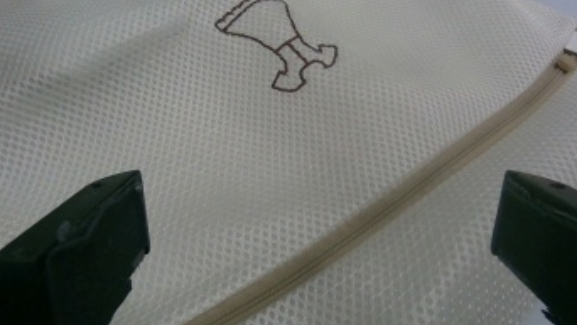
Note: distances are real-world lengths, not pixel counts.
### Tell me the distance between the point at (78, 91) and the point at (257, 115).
3.8 inches

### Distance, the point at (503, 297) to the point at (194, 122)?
6.6 inches

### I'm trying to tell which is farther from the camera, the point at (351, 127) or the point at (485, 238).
The point at (351, 127)

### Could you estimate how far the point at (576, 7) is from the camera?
11.5 inches

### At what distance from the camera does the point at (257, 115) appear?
7.9 inches

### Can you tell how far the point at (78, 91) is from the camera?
7.8 inches

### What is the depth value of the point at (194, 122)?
7.9 inches

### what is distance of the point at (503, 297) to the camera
6.0 inches

